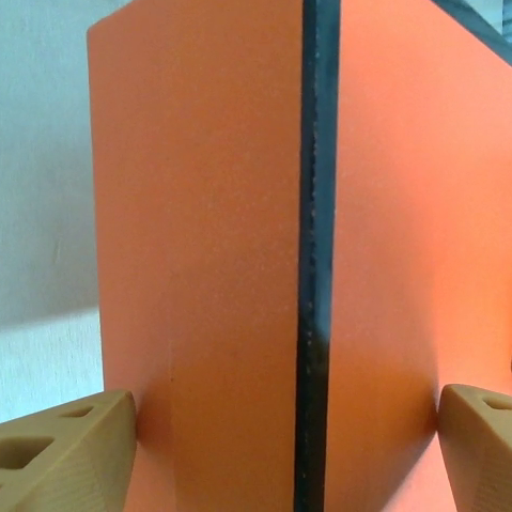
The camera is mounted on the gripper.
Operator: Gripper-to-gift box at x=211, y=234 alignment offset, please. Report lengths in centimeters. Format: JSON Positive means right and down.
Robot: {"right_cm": -1.2, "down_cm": -4.5}
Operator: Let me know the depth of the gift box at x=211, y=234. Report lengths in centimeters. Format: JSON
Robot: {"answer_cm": 6.8}
